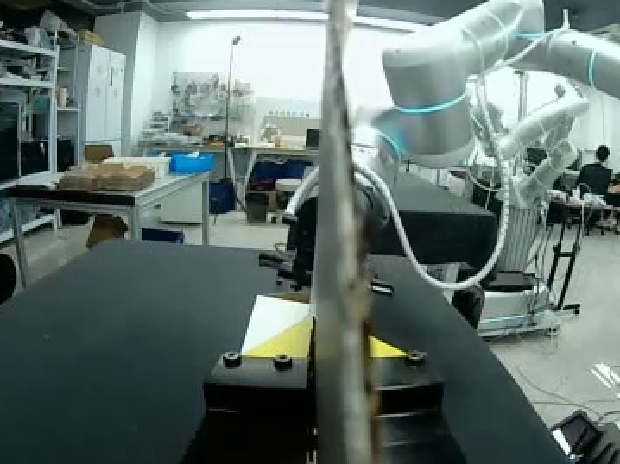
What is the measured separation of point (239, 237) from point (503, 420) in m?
3.13

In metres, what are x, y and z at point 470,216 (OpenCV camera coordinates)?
(0.571, -0.047, 1.208)

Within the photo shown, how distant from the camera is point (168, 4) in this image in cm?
381.5

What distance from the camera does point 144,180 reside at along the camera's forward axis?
1.40 m

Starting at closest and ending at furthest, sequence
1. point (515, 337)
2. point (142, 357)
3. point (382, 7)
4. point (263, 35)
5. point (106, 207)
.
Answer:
point (142, 357)
point (106, 207)
point (515, 337)
point (382, 7)
point (263, 35)

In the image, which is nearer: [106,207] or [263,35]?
[106,207]

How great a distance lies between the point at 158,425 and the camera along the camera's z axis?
0.926 ft

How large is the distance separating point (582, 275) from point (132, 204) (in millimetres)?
3289

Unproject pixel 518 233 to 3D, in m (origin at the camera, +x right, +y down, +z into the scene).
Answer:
(1.160, 0.033, 1.791)

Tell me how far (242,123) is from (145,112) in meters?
1.35

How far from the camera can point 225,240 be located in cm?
316.9

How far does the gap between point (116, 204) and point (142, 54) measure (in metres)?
3.76

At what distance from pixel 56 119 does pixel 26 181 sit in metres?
1.87

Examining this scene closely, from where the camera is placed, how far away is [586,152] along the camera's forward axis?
418.5cm

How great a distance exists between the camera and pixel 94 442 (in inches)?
9.49

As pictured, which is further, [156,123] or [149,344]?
[156,123]

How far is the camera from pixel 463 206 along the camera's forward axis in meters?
1.32

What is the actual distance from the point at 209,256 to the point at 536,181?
1.66m

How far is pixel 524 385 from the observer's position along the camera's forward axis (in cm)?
134.6

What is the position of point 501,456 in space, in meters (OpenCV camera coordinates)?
(0.167, 0.208, 0.247)

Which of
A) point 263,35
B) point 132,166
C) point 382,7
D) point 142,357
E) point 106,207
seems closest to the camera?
point 142,357

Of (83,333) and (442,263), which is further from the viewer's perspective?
(442,263)

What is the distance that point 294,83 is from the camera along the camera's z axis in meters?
4.53
